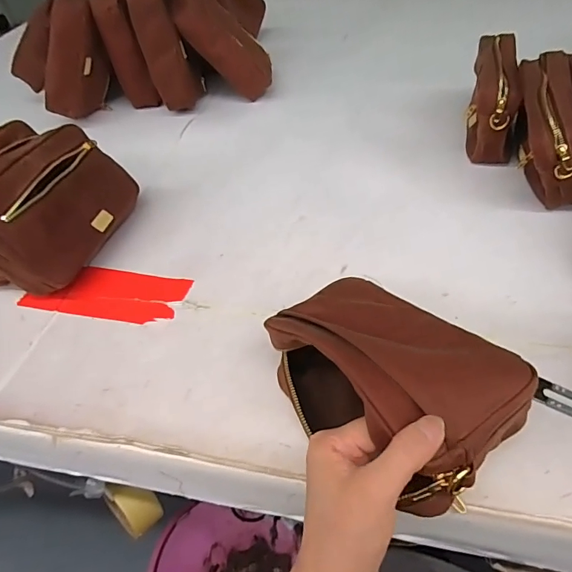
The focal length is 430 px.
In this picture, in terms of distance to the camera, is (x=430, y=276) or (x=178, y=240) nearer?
(x=430, y=276)

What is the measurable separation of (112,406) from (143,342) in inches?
2.85

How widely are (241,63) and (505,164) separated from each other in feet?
1.594

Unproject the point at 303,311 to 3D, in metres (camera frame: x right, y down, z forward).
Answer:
(0.015, 0.021, 0.364)

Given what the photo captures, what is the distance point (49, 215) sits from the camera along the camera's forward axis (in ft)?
1.544

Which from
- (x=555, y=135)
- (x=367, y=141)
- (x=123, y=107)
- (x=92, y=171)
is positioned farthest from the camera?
(x=123, y=107)

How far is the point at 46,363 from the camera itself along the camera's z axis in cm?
44.9

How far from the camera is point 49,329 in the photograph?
0.481 meters

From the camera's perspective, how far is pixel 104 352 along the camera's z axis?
1.436 feet

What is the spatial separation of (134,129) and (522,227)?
63.6cm

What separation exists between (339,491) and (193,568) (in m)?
0.794

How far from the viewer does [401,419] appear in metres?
0.259

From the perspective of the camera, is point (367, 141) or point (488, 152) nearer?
point (488, 152)

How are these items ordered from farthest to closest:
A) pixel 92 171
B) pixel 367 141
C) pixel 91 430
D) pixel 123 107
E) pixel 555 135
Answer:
pixel 123 107
pixel 367 141
pixel 92 171
pixel 555 135
pixel 91 430

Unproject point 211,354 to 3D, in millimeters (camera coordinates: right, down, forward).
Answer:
(-73, 67, 428)

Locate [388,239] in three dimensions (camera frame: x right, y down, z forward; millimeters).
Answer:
(123, -56, 510)

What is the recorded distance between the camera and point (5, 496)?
1224 mm

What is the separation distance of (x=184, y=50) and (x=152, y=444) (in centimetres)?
67.3

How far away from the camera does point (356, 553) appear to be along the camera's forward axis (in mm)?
230

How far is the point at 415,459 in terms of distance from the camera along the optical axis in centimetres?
24.0

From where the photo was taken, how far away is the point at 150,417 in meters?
0.380

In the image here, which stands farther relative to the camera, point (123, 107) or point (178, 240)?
point (123, 107)

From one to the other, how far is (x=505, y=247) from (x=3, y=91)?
151.9 cm
